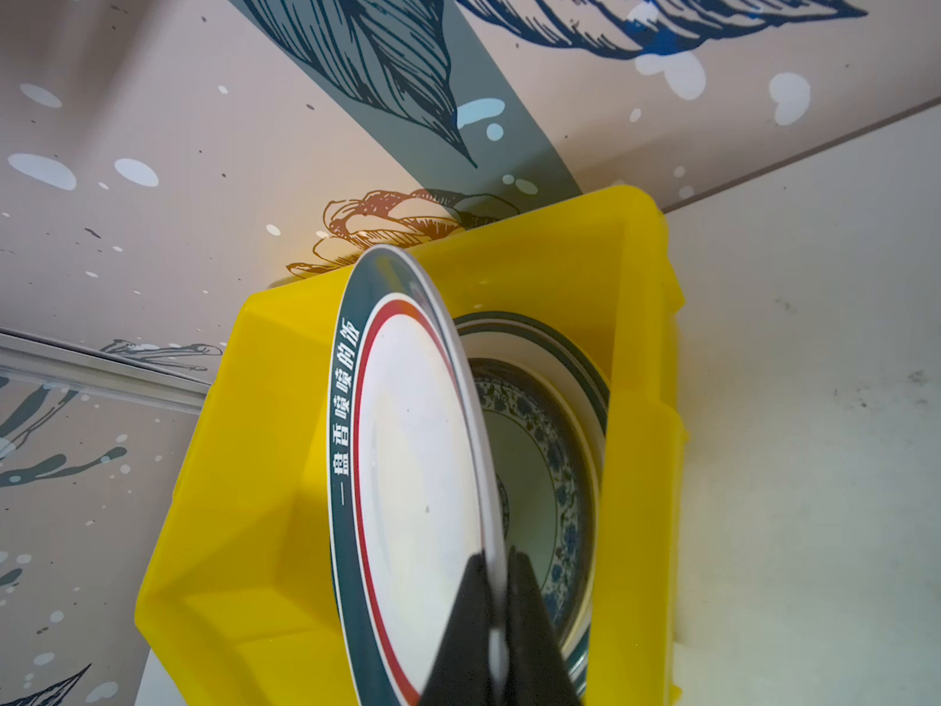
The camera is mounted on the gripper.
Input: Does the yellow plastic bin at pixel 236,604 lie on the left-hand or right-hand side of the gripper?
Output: Left
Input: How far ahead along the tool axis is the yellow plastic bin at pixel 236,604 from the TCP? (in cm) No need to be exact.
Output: About 13 cm
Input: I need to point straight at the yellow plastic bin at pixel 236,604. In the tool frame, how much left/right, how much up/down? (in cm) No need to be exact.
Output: Left 20 cm, down 22 cm
